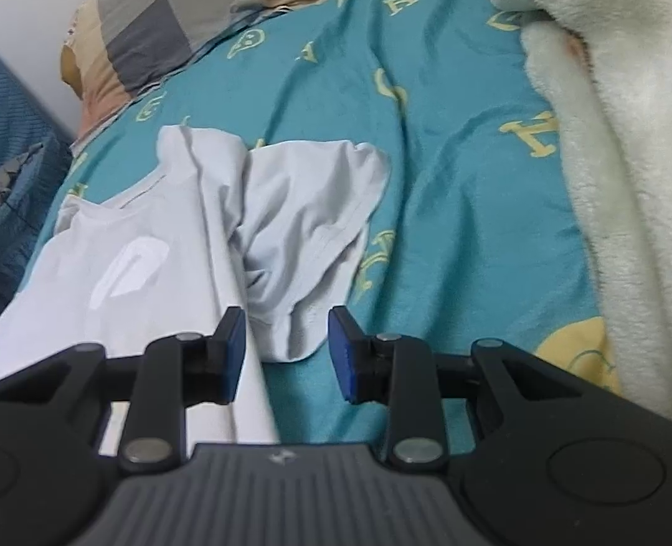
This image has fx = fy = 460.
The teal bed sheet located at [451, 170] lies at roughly 32 cm from the camera.
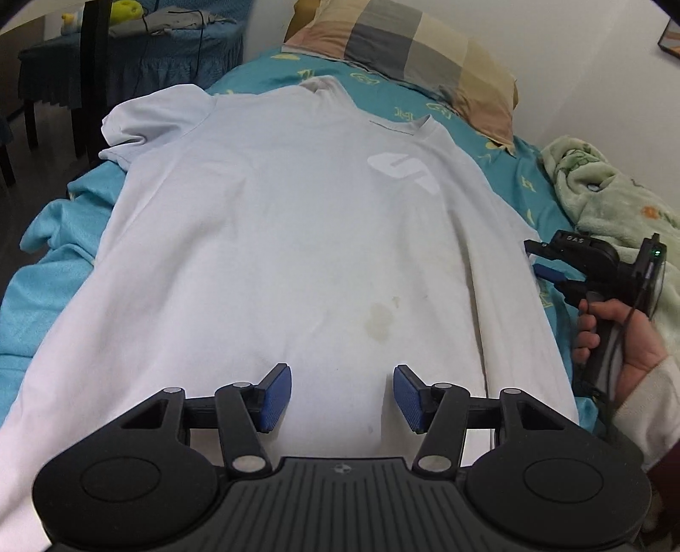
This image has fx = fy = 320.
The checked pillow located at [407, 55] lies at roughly 69 cm from the camera.
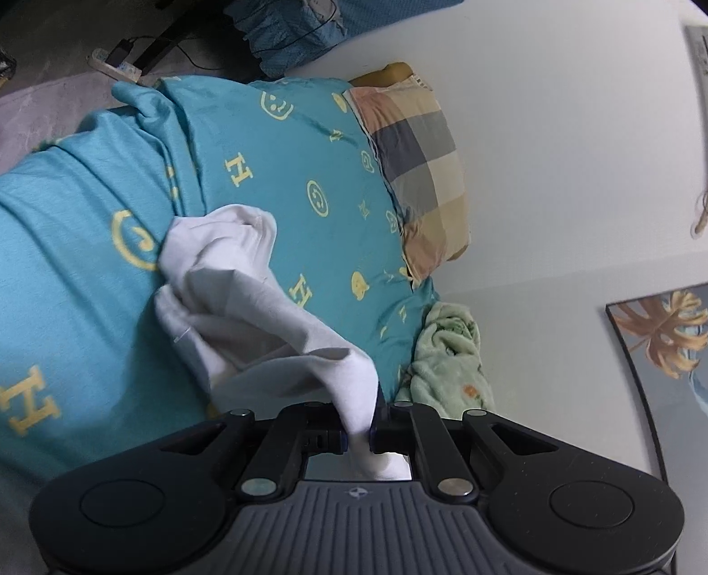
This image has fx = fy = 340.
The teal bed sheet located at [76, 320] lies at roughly 20 cm from the camera.
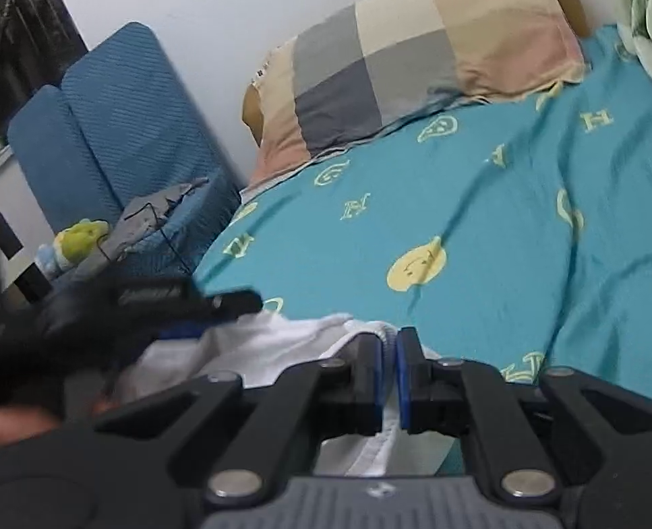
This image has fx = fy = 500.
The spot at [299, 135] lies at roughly 101 cm from the camera.
